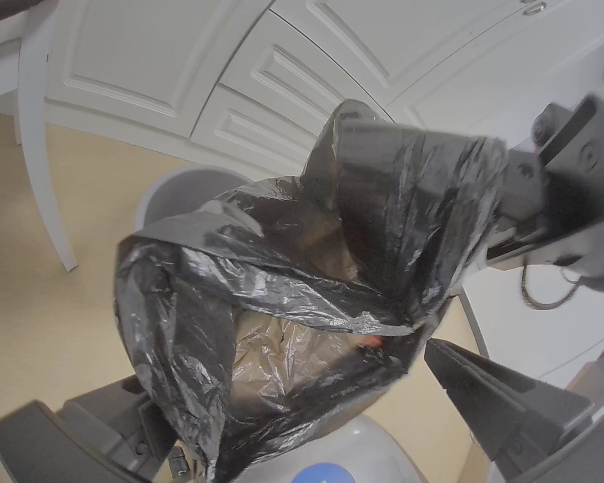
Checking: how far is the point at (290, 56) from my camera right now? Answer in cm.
The point at (290, 56) sits about 36 centimeters away.

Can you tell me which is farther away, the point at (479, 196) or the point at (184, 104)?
Farther: the point at (184, 104)

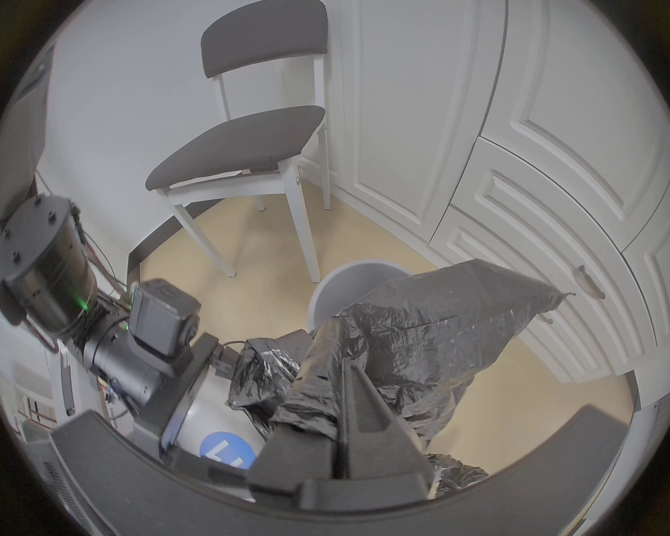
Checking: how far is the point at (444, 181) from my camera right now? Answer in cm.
The point at (444, 181) sits about 39 centimeters away.

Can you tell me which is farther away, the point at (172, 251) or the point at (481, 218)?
Farther: the point at (172, 251)

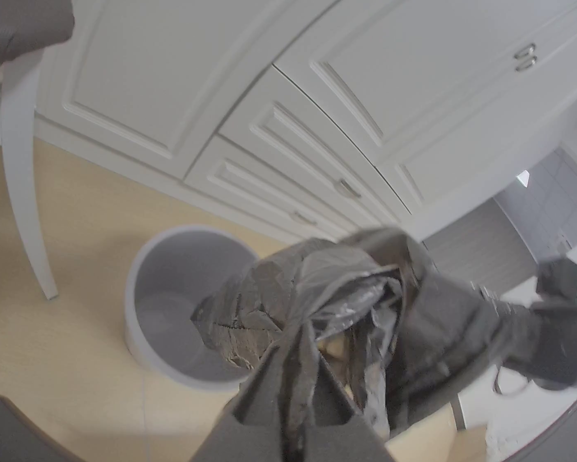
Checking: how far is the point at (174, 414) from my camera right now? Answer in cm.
The point at (174, 414) sits about 29 centimeters away.

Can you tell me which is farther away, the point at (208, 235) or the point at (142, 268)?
Farther: the point at (208, 235)

